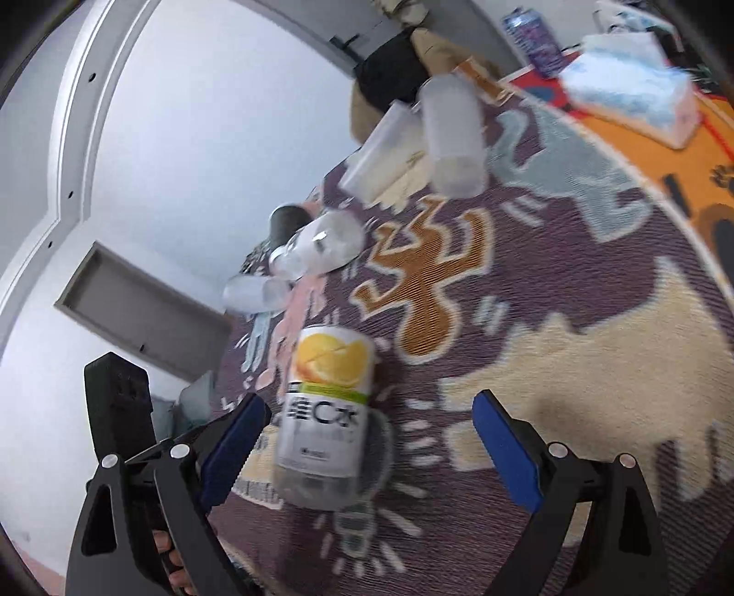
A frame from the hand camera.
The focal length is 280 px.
the white wall @ <183, 137> depth from viewpoint (feet):
4.4
lens-to-point <180, 214> distance (feet):
6.1
less depth (point <457, 90> vs point <336, 150>):
point <457, 90>
closer to viewer point <234, 421> vs point <181, 129>:
point <234, 421>
point <327, 550> depth value (feet):
0.6
range to point <192, 357> (feet):
7.8
